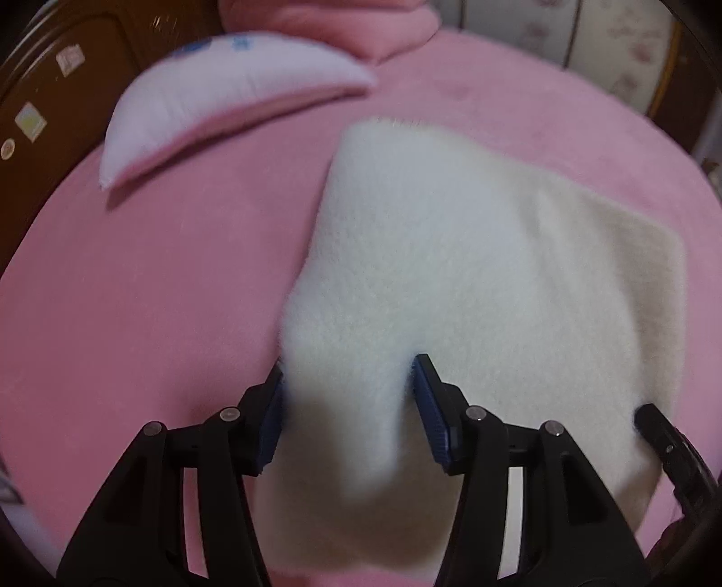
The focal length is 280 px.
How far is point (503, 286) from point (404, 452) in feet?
0.29

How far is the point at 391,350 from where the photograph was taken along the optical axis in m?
0.11

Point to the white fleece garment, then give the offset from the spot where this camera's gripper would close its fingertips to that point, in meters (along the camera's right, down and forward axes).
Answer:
(451, 271), offset (0.042, -0.046, -0.009)

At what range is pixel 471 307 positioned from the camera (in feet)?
0.38

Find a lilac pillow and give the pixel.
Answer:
(225, 90)

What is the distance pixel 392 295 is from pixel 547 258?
96 millimetres

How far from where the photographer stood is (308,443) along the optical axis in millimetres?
95

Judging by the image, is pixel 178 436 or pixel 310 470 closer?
pixel 178 436

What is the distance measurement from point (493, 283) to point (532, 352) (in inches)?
1.53

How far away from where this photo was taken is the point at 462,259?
124 millimetres

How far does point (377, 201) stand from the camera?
0.439ft

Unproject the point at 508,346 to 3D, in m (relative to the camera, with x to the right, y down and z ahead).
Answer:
(0.069, 0.023, 0.113)

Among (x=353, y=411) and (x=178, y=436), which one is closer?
(x=178, y=436)

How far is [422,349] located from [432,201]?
76 millimetres

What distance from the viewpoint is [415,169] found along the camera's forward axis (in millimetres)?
144

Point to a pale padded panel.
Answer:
(563, 31)

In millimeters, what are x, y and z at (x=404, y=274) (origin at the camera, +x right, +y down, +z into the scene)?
(19, -9, 118)

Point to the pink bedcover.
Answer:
[136,293]

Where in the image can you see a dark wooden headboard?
[40,90]

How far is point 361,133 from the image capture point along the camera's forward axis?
0.517ft

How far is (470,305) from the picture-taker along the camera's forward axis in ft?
0.38
